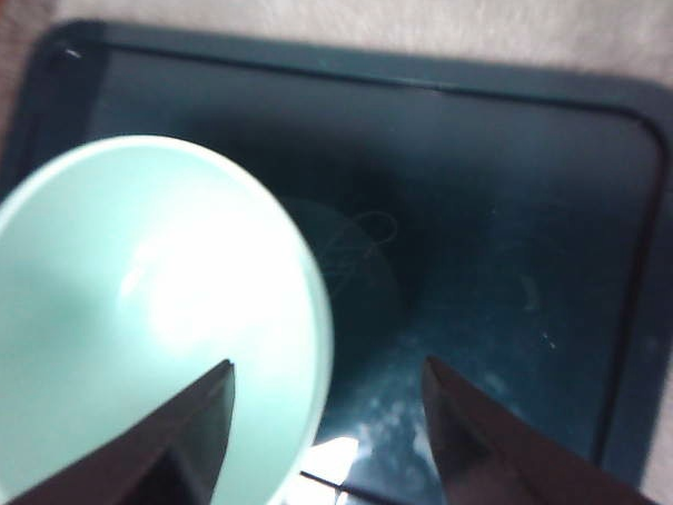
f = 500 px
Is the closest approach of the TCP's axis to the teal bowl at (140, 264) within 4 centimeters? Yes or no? no
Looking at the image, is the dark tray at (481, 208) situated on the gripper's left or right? right
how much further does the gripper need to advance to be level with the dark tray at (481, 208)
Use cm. approximately 6 centimeters
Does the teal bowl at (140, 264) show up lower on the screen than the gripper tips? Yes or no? no
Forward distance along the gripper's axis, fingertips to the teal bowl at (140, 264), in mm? approximately 75 millimeters
